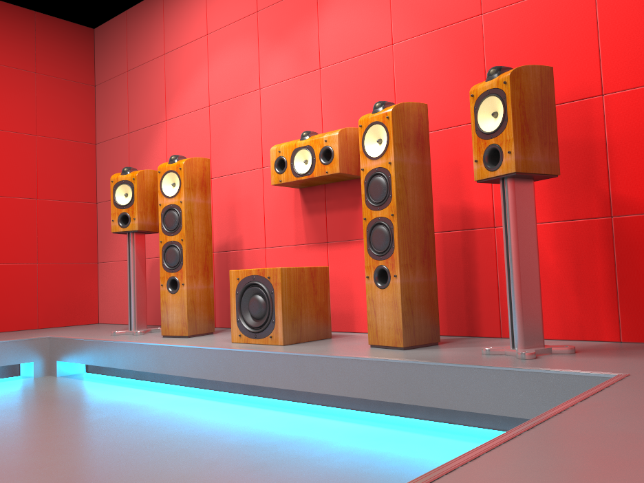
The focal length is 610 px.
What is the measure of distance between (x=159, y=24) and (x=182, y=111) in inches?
30.0

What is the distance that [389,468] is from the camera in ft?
5.76

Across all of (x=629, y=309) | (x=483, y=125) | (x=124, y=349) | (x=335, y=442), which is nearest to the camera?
(x=335, y=442)

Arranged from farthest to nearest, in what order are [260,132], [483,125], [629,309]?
[260,132] → [629,309] → [483,125]

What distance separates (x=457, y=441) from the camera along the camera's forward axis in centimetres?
202

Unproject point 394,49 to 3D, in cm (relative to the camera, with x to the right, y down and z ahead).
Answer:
(38, -100, 316)

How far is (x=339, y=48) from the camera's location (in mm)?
3404

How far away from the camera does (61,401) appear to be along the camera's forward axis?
9.84ft

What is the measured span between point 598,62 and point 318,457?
1.91m

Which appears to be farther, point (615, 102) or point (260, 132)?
point (260, 132)

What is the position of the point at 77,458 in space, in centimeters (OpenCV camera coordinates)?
(-80, 71, 199)

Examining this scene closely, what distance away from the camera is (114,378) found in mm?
3664

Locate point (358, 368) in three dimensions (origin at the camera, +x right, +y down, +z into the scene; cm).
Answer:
(14, 48, 229)

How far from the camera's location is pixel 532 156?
217 cm

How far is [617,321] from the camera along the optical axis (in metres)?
2.44

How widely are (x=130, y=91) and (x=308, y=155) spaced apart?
2.23m

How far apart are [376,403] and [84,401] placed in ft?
4.82

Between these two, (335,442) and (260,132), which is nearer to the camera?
(335,442)

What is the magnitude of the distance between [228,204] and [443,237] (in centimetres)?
160

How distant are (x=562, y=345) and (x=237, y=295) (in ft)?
4.89

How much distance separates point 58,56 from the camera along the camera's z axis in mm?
4921

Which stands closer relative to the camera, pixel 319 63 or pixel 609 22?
pixel 609 22

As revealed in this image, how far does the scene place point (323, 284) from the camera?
3.04 meters
